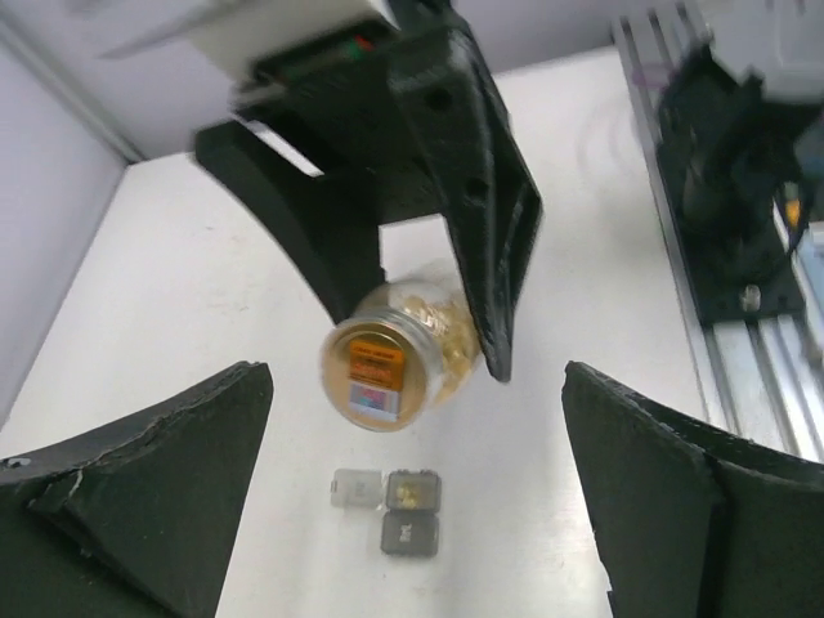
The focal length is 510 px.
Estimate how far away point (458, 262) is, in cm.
17.7
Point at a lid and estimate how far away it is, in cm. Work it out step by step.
Pixel: (381, 363)
Edge pixels: (338, 410), (422, 326)
Size in pixels = sqrt((422 - 338)**2 + (410 - 326)**2) = 119 px
Real size ~ 4.0 cm
Distance = focal length * real size / size in pixels = 510 * 4.0 / 119 = 17.1 cm
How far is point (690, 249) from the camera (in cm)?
40.5
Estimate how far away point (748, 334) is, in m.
0.367
